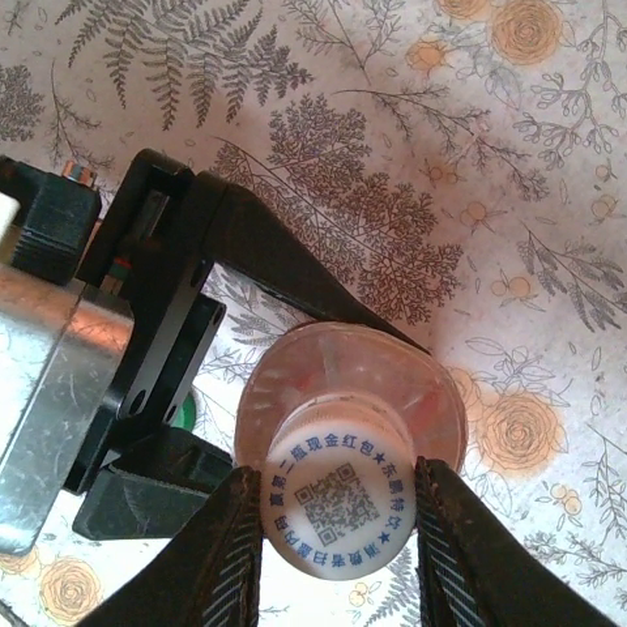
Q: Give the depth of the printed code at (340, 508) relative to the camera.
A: Looks like 8.7 cm.
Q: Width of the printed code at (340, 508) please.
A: Roughly 1.1 cm.
